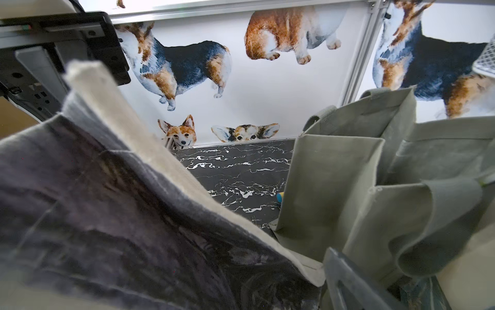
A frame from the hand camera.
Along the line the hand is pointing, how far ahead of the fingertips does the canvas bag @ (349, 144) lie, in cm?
Roughly 13.8cm.

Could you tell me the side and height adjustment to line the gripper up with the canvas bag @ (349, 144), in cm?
Move the gripper 13.5cm to the right and 0.4cm up.

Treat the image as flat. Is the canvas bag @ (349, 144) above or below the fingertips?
The canvas bag @ (349, 144) appears above the fingertips in the image.

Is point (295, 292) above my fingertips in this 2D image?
No.

